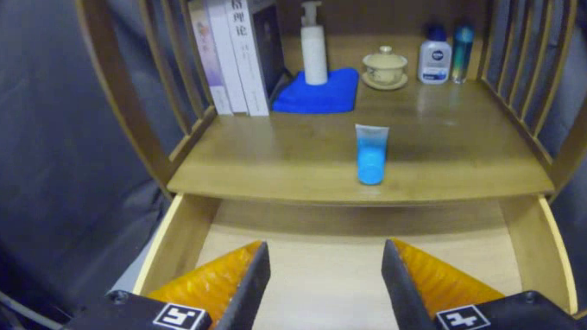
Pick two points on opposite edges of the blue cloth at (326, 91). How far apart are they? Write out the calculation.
True size ~ 14.3 cm
Opposite edges: (279, 95), (356, 89)
Size in the image = sqrt((356 - 279)**2 + (95 - 89)**2) = 77 px
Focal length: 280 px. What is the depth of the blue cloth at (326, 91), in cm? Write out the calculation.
Distance from the camera = focal length * true size / size in the image = 280 * 14.3 / 77 = 52.0 cm
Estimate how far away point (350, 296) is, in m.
0.306
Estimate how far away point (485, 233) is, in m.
0.357
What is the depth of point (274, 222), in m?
0.425
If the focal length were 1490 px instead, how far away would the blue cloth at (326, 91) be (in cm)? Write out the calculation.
Distance from the camera = focal length * true size / size in the image = 1490 * 14.3 / 77 = 276.7 cm
